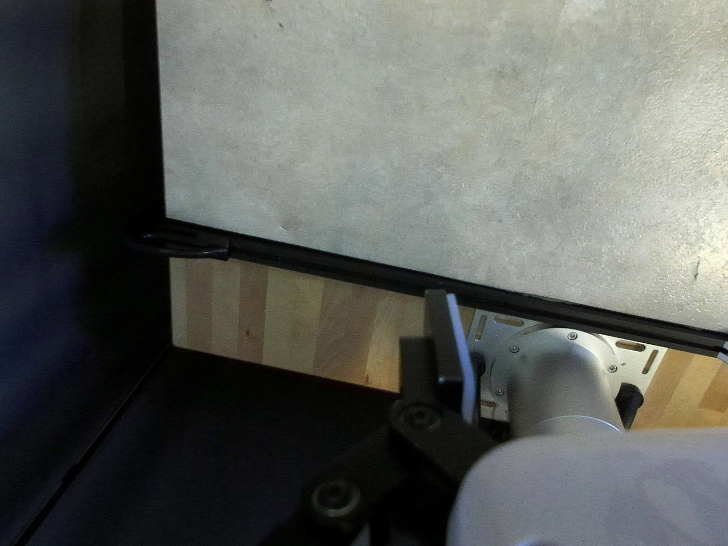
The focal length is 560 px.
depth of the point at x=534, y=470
7.4 centimetres

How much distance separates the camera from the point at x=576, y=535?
6.6 centimetres

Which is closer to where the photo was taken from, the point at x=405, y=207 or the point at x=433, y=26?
The point at x=433, y=26

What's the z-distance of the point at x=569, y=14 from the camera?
40.4 centimetres

